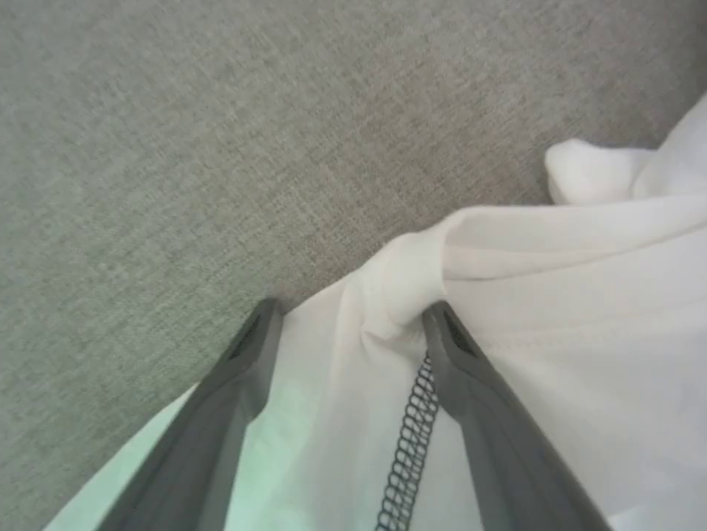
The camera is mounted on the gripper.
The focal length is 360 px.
Let me know whether the collar at (412, 272) is farther from the camera than 6 centimeters. Yes or no? yes
The spot at (101, 163) is how far from the camera? 9.7 centimeters
For this image, determine the depth of the spot at (221, 215). 9.7 centimeters
